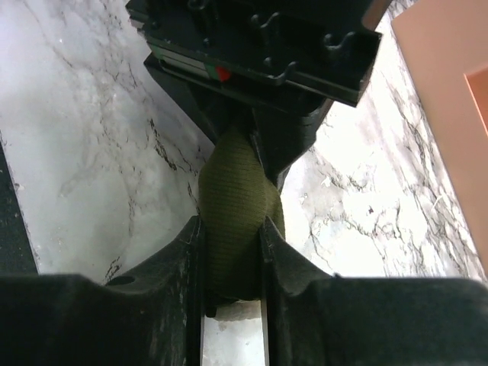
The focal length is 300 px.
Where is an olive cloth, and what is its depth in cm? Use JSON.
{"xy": [238, 196], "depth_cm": 12.9}
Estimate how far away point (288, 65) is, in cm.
7.8
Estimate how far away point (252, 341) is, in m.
0.164
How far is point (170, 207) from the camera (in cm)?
15.8
